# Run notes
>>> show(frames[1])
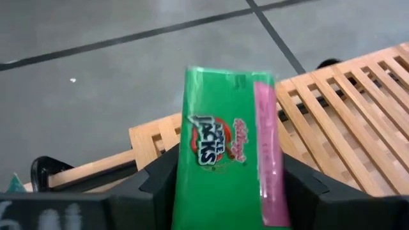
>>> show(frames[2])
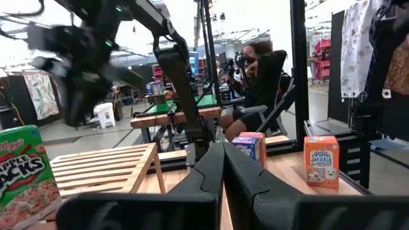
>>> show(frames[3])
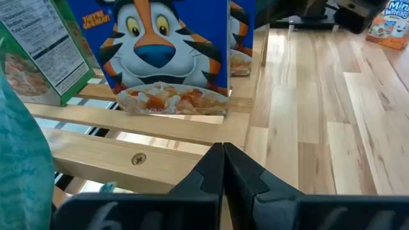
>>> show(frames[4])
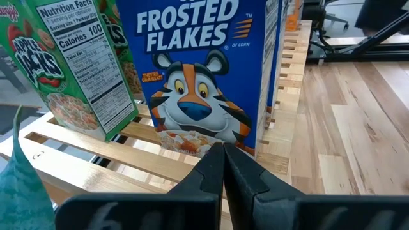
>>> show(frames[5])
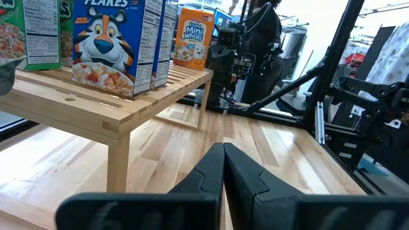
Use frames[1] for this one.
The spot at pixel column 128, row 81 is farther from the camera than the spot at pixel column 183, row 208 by 139.2 cm.
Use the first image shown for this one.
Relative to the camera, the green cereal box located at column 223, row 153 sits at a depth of 7.2 cm.
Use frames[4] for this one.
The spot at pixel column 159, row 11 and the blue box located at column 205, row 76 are 3.6 cm apart.
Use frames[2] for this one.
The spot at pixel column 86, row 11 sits 30.8 cm from the camera.
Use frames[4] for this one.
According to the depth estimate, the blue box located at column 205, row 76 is 10.5 cm from the camera.
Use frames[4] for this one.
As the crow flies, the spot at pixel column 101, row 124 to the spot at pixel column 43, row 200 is 6.2 cm.
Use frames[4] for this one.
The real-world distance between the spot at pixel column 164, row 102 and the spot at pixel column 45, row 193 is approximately 9.6 cm.
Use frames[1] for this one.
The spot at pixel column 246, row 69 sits 155.2 cm from the camera.
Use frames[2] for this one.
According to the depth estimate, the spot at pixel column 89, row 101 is 32.8 cm from the camera.
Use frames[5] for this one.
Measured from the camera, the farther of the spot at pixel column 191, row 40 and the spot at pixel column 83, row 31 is the spot at pixel column 191, row 40.
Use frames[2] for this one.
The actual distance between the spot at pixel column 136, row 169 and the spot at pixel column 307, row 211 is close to 39.4 cm.
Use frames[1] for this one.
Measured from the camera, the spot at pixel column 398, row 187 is 19.2 cm away.
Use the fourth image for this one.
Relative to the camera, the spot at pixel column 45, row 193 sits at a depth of 13.0 cm.
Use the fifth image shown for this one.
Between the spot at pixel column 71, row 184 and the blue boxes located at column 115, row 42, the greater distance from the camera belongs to the spot at pixel column 71, row 184.
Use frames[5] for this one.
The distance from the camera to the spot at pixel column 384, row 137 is 75.0 cm.
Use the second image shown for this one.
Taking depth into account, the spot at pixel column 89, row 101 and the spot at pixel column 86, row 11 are 13.6 cm apart.
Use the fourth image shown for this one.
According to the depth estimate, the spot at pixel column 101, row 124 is 16.6 cm from the camera.
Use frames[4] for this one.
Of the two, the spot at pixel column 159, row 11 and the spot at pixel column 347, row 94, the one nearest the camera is the spot at pixel column 159, row 11.
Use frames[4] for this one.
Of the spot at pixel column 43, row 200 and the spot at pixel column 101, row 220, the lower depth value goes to the spot at pixel column 101, row 220.
